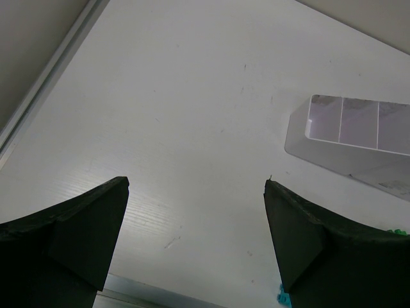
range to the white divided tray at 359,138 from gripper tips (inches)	15.3
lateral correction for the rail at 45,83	left
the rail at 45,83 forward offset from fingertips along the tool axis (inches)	10.6
